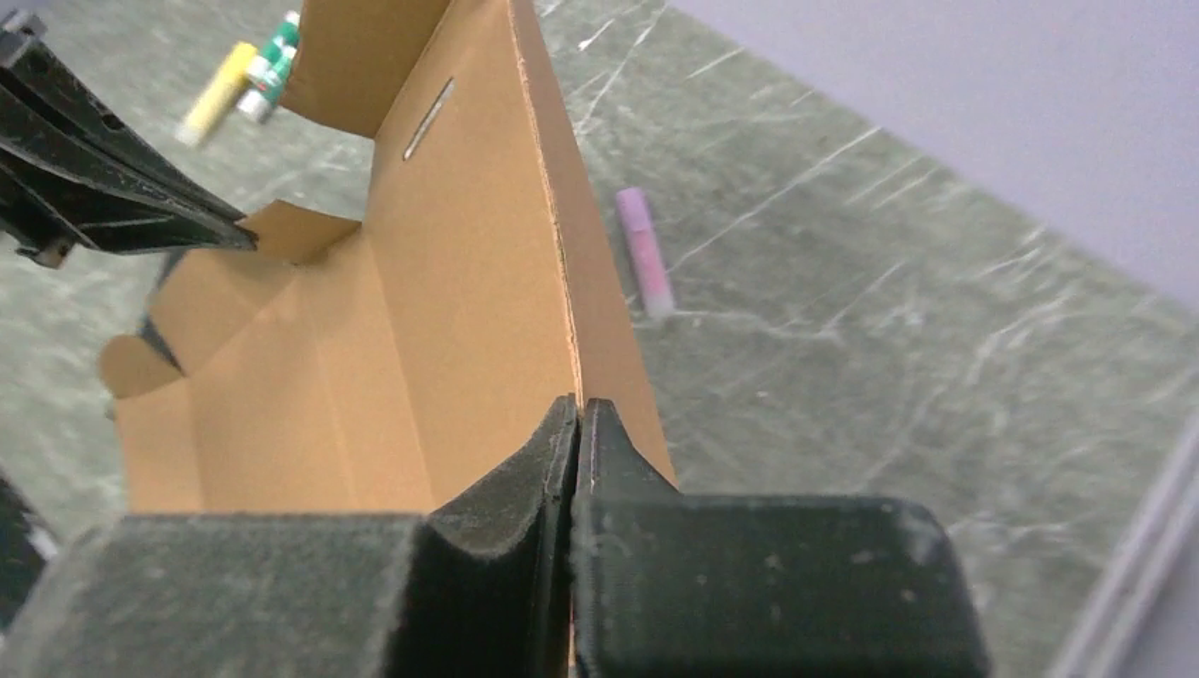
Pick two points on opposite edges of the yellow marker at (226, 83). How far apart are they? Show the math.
Real size ≈ 11.4 cm
Endpoints: (186, 143), (252, 47)
Size in the image = √((252 - 186)² + (143 - 47)²) = 116 px
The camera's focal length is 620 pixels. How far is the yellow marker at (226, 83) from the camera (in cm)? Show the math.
Depth = focal length × real size / size in the image = 620 × 11.4 / 116 = 60.9 cm
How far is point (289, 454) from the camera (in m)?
0.374
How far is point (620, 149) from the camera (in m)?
0.561
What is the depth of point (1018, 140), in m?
0.483
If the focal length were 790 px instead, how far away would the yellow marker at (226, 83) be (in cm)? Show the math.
Depth = focal length × real size / size in the image = 790 × 11.4 / 116 = 77.6 cm
